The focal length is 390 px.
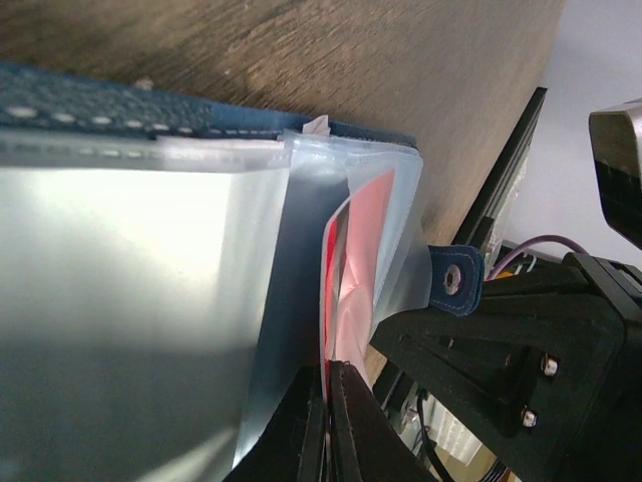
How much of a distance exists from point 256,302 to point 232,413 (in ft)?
0.093

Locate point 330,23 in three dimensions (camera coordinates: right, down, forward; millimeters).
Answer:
(1, -42, 75)

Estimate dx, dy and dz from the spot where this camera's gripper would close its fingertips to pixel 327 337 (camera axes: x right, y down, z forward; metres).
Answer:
(0.000, -0.011, 0.004)

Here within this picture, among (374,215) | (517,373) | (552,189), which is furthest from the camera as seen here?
(552,189)

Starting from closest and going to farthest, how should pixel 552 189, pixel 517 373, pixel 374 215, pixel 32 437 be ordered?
pixel 32 437 < pixel 374 215 < pixel 517 373 < pixel 552 189

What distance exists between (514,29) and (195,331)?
0.232m

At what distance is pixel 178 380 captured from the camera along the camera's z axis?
6.9 centimetres

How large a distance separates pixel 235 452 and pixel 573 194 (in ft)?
1.901

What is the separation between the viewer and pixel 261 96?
0.066 metres

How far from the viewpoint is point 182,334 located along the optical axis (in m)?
0.066

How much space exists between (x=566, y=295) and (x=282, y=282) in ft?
0.317

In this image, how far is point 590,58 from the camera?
41.6 centimetres

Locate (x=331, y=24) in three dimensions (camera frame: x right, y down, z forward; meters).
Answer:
(0.001, -0.042, 0.075)

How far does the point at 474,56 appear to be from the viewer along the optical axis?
0.166m

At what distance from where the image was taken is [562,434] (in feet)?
0.393

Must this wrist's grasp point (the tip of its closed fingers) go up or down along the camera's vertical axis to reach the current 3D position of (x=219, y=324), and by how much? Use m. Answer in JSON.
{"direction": "up", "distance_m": 0.020}

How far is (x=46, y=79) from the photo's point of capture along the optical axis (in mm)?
39

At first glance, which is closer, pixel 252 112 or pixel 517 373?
pixel 252 112

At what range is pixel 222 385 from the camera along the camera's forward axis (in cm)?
8.1

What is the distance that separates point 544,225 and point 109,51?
0.650 m

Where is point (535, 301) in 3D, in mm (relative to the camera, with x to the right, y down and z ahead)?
(69, 19, 128)

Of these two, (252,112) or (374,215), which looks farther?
(374,215)

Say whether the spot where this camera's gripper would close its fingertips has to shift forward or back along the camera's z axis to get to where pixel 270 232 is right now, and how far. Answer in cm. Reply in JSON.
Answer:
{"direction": "back", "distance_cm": 1.8}

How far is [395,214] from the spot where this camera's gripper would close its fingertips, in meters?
0.060

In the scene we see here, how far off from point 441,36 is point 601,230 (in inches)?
21.46

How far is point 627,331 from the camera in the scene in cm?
10.8

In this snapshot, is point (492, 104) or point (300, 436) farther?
point (492, 104)
